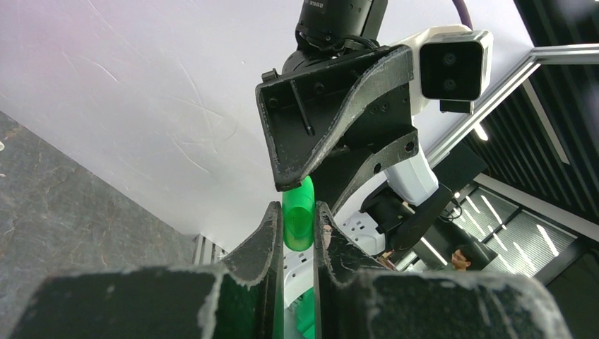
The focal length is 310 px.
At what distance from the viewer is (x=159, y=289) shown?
0.033 metres

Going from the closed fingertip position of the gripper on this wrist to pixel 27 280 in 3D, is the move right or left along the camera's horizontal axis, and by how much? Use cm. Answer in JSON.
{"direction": "left", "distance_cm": 31.8}

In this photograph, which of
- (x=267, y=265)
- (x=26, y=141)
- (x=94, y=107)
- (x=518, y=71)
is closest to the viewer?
(x=267, y=265)

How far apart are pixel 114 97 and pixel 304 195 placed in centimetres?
61.6

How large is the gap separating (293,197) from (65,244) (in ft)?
1.474

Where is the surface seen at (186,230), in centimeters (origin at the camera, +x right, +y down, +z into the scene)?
(-28.0, 14.3, 72.5)

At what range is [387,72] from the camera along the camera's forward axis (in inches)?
7.29

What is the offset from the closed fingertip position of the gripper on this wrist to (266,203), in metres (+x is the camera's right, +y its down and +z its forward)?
(-0.091, 0.064, 0.606)

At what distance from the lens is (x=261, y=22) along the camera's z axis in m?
0.616

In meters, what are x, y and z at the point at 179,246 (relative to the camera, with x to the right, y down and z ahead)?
(-0.261, 0.159, 0.634)

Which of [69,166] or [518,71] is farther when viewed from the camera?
[518,71]

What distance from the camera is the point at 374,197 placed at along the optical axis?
509 mm

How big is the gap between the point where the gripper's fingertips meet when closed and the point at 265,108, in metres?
0.071

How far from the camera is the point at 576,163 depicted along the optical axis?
301.3 centimetres

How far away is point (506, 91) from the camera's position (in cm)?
77.4

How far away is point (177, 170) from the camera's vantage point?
0.675 meters

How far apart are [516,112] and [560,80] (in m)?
0.737

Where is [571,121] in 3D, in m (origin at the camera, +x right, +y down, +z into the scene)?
(2.399, -0.437, 2.712)

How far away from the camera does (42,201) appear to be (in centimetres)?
44.9

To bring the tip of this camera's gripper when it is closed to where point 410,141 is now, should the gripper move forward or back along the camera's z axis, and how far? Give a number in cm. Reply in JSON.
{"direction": "forward", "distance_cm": 7.0}

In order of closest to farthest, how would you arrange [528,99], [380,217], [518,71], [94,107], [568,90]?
[380,217] → [94,107] → [518,71] → [568,90] → [528,99]

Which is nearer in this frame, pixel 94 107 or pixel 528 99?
pixel 94 107

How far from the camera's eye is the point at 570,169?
3136 millimetres

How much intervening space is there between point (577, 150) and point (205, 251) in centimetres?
359.9

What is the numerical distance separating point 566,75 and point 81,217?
325.7cm

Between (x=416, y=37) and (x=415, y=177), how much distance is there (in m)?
0.254
